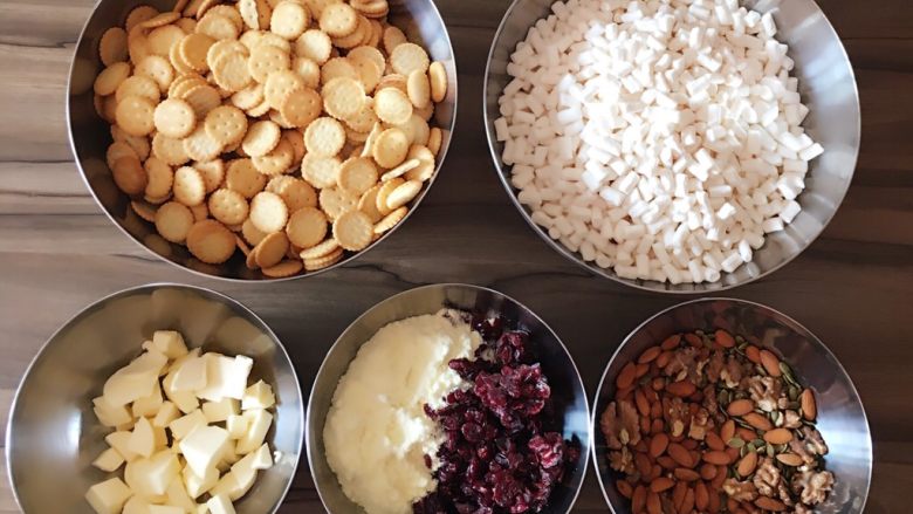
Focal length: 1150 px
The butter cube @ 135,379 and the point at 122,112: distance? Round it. around 18 cm
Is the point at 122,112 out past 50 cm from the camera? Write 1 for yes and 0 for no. 1
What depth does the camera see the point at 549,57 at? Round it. around 80 cm
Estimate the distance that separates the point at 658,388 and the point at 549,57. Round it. around 24 cm
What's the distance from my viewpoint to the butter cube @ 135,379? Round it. around 76 cm
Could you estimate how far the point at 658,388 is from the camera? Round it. around 79 cm
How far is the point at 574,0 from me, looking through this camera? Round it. around 81 cm
